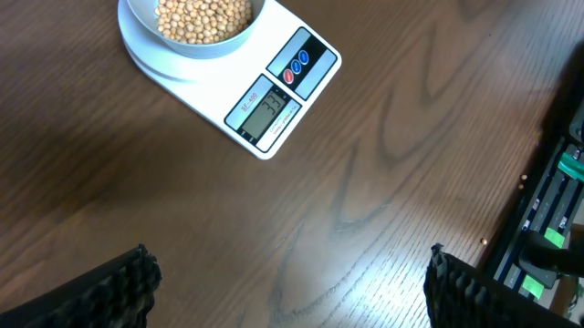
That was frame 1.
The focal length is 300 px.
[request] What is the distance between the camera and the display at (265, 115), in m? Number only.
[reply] 0.311
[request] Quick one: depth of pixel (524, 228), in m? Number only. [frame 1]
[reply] 0.334
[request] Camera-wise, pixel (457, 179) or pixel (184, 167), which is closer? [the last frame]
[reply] pixel (184, 167)
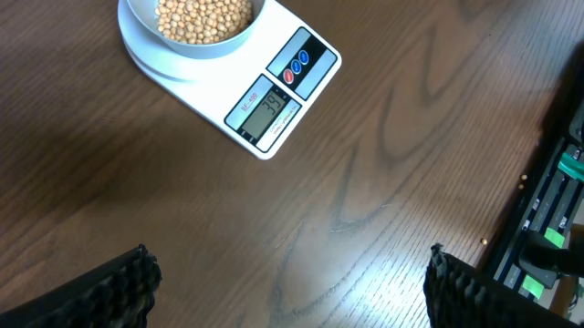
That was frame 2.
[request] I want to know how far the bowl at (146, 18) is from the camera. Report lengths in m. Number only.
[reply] 0.258
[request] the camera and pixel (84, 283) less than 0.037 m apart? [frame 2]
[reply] No.
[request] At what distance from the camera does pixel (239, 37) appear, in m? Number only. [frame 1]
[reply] 0.256
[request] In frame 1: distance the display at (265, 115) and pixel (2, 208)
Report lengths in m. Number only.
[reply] 0.264
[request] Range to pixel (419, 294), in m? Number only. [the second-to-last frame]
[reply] 0.325
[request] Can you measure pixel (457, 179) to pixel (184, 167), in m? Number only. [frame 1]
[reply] 0.314
